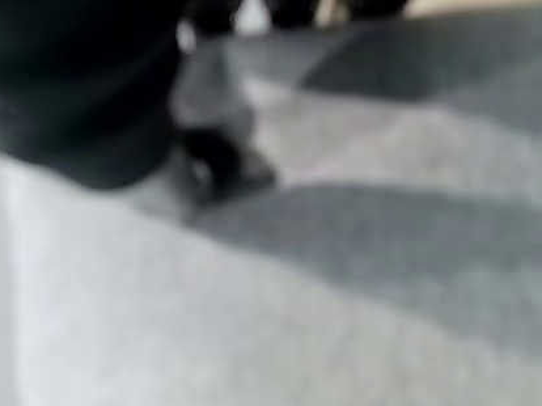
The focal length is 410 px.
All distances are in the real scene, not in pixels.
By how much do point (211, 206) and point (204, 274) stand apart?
0.67 inches

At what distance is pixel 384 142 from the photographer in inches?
4.03

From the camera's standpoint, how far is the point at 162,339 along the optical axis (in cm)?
9.4

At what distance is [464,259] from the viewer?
0.297ft

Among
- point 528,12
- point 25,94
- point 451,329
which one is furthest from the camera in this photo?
point 528,12

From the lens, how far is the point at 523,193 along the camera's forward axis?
0.094 m

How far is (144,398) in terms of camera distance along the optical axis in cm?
9.1

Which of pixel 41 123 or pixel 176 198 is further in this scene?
pixel 176 198

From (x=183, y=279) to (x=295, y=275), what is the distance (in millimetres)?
26

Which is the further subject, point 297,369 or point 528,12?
point 528,12

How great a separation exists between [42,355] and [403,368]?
84 mm

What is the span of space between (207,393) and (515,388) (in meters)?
0.064

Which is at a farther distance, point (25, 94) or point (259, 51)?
point (259, 51)

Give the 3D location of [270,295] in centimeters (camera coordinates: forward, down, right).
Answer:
(9.3, 2.1, 0.0)

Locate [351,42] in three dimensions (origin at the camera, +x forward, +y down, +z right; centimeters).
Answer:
(11.4, -4.5, 2.2)

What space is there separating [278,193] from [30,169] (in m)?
0.066

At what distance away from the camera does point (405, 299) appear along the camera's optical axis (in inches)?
3.51

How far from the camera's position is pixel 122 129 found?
2.99 inches

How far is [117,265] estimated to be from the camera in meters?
0.103

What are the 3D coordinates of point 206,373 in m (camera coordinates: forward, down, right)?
(0.089, 0.036, -0.014)

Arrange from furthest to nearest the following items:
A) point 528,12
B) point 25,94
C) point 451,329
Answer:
point 528,12, point 451,329, point 25,94

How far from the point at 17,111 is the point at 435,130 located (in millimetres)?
89

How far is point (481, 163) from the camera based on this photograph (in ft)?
0.321
